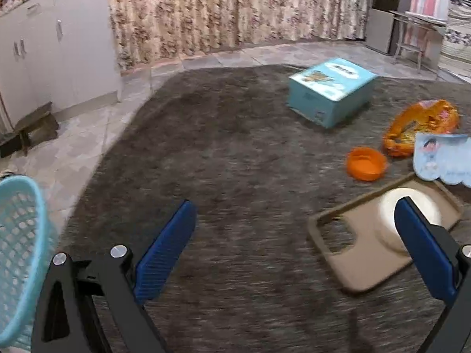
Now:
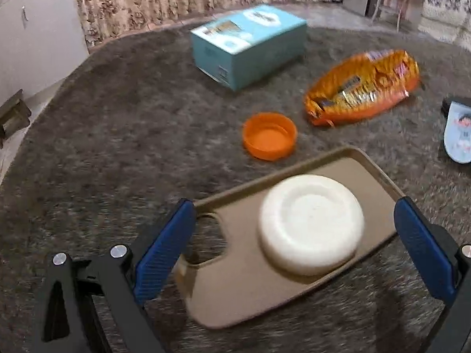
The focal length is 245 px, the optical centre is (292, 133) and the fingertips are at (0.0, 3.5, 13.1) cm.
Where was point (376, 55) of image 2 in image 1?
[427, 103]
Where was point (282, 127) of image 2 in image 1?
[373, 157]
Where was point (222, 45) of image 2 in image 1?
[324, 93]
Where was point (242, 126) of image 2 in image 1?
[343, 156]
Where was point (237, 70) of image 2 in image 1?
[334, 113]
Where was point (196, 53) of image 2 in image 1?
[293, 96]
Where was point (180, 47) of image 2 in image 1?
[264, 87]
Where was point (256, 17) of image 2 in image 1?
[338, 69]
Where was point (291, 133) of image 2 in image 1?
[381, 162]
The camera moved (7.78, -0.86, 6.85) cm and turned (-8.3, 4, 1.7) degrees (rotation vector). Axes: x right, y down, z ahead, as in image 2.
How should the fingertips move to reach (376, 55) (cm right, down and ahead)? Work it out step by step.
Match in image 1: (427, 103)
Lens distortion: too large to triangulate
Estimated depth ≈ 24.3 cm
Right of the camera ≈ 9.0 cm
Down from the camera ≈ -8.4 cm
Offset = (right, down, depth) - fingertips = (9.0, -8.4, 24.3) - (0.0, 3.5, 13.1) = (9.0, -11.9, 11.2) cm
Between the fingers? no
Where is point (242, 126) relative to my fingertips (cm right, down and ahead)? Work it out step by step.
Match in image 1: (343, 156)
Lens distortion: small
Without the rotation = (343, 156) rotated by (8.3, -4, -1.7) degrees = (325, 119)
Shift in x = 325 - 242 = 83 px
Pixels from centre = 325 - 292 = 33 px
Depth = (focal length · move right - pixels from centre · move ahead) / shift = (245 · 7.78 - 33 · 6.85) / 83 = (1906.1 - 226.05) / 83 = 1680.05 / 83 = 20.2 cm
Right of the camera = (x - centre x) · depth / focal length = (242 - 292) · 20.2 / 245 = -4.1 cm
Down from the camera = (y - centre y) · depth / focal length = (126 - 133) · 20.2 / 245 = -0.6 cm
Offset = (right, down, depth) - fingertips = (-4.1, -0.6, 20.2) - (0.0, 3.5, 13.1) = (-4.1, -4.1, 7.1) cm
Between the fingers? no
